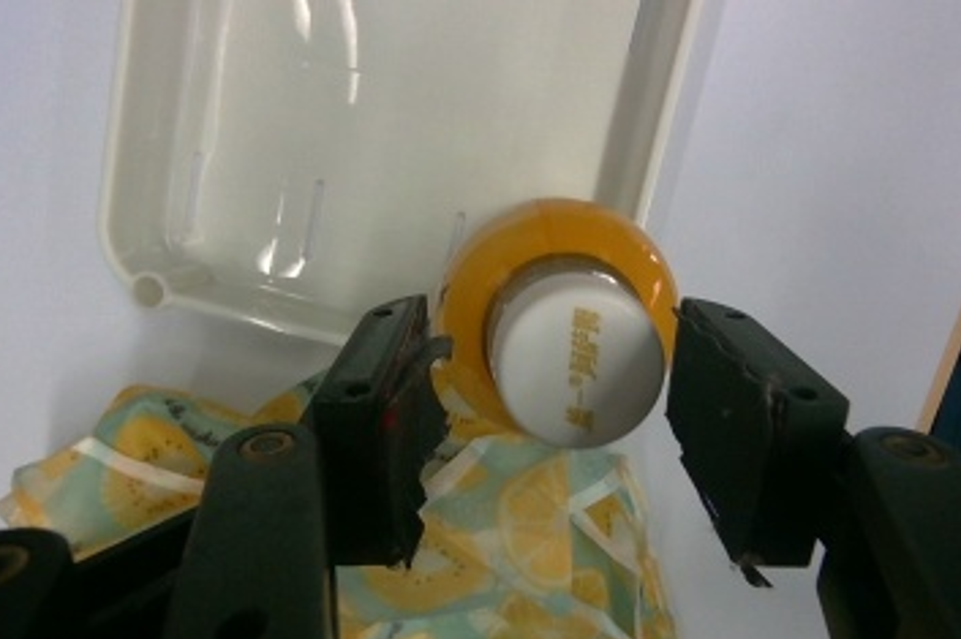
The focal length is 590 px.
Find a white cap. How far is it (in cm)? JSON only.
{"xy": [575, 346], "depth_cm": 9.0}
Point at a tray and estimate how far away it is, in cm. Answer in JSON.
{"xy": [336, 129], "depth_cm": 25.3}
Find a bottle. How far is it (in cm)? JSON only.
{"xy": [556, 297], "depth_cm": 8.8}
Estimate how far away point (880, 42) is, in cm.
24.5
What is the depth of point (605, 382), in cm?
9.1
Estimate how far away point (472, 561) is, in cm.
20.9
